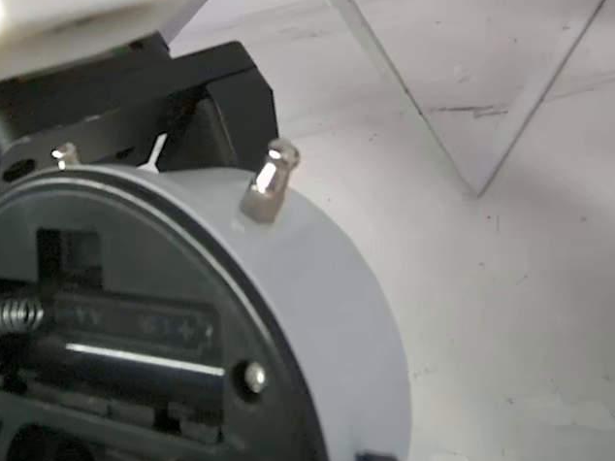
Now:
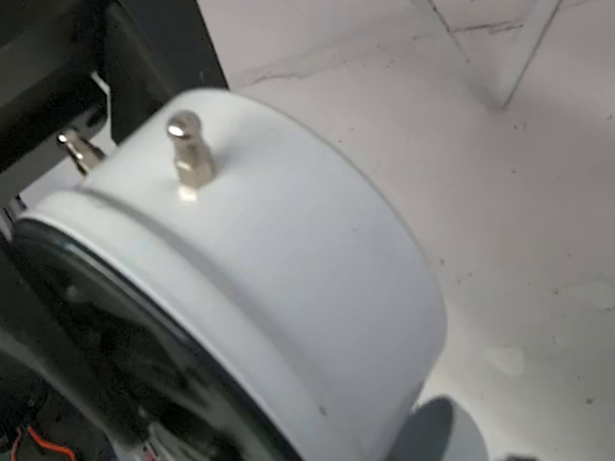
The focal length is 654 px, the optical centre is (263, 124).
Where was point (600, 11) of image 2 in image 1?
[585, 106]
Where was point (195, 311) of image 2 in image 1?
moved
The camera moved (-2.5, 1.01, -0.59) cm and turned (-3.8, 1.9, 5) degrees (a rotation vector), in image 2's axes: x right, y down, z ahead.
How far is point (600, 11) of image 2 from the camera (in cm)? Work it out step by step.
In image 1: (585, 106)
Lens distortion: small, but non-square pixels can throw off triangulation
Depth ≈ 32.8 cm
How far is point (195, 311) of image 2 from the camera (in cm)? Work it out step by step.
In image 1: it moved, so can't triangulate
Depth ≈ 10.0 cm
